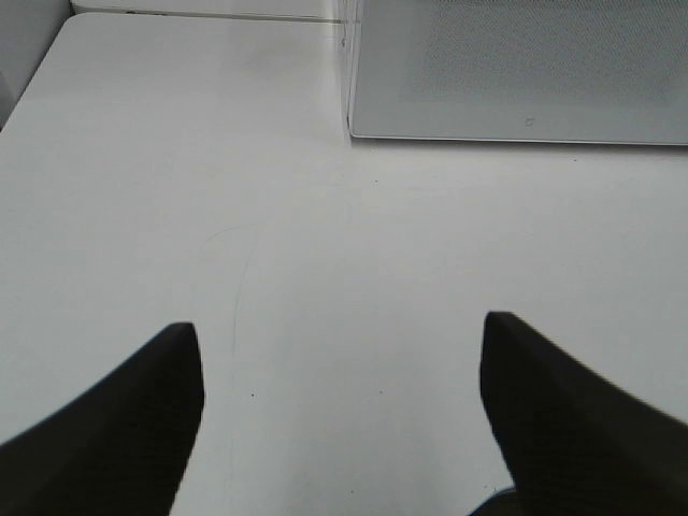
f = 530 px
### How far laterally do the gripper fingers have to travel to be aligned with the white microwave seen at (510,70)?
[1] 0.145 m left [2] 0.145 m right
2

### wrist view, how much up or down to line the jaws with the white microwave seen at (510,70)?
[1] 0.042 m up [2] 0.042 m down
1

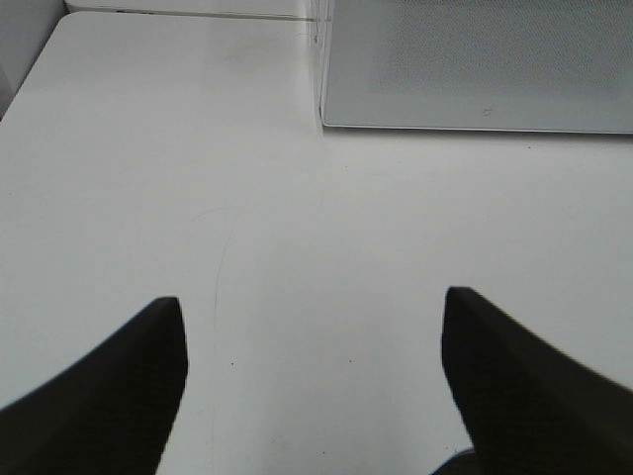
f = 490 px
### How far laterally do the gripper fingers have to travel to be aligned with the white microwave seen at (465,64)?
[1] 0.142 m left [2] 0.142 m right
2

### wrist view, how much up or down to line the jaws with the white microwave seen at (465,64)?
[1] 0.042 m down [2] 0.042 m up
2

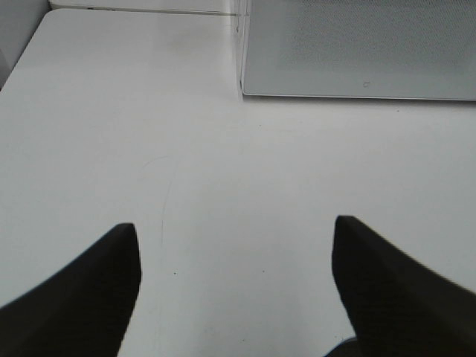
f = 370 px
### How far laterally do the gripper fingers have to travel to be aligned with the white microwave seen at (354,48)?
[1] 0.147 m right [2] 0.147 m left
1

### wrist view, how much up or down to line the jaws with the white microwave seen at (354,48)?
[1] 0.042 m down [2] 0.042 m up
2

